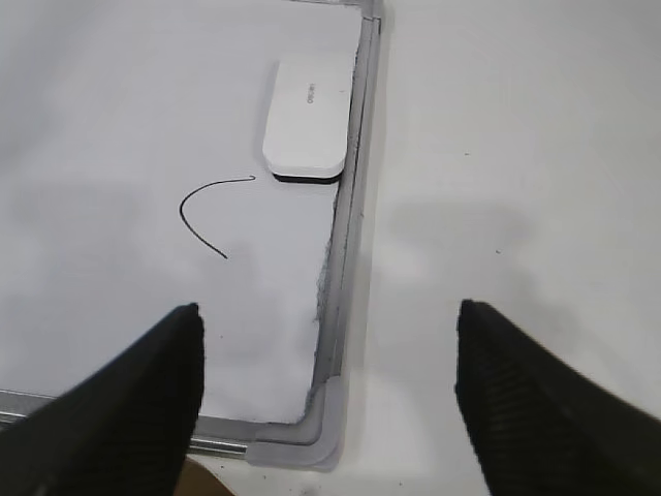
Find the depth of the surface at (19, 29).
49.9 cm

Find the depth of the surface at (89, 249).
35.4 cm

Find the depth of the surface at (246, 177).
39.3 cm

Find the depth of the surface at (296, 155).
37.1 cm

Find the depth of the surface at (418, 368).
32.3 cm

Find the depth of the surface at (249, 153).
40.8 cm

